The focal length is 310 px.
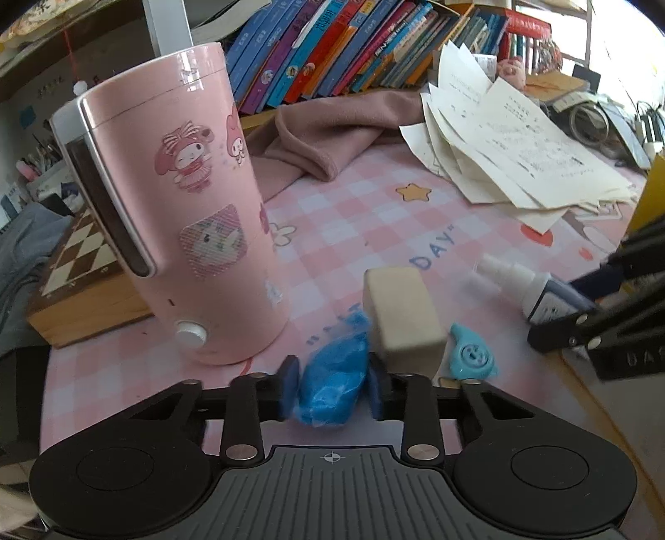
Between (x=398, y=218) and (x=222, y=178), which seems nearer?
(x=222, y=178)

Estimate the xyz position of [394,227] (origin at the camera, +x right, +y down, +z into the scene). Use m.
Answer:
(0.050, -0.050, 0.250)

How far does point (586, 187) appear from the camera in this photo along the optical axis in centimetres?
28.0

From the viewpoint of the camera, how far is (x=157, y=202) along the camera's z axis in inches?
3.80

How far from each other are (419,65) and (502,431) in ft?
1.910

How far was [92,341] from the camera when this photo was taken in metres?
0.196

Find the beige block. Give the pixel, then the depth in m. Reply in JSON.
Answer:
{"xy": [401, 316], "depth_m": 0.135}

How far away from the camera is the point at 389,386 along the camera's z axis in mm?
101

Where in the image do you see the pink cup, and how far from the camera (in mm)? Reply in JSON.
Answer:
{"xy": [179, 200], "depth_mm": 101}

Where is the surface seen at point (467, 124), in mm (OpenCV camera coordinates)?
(177, -216, 346)

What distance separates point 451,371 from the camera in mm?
156

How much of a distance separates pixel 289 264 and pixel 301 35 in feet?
1.228

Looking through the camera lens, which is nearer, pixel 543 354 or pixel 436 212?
pixel 543 354

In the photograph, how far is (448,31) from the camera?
39.2 centimetres

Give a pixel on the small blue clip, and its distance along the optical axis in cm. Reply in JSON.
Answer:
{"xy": [472, 355], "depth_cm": 15.4}

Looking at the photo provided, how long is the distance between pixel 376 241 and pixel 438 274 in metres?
0.056

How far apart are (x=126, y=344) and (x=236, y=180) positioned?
0.161 m

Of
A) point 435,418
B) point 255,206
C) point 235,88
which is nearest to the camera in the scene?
point 435,418

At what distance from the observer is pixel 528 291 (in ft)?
0.529

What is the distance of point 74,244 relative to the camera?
21.5cm

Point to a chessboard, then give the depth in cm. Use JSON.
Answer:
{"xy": [79, 254], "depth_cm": 20.1}

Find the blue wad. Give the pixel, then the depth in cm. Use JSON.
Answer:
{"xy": [333, 380], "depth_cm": 12.4}
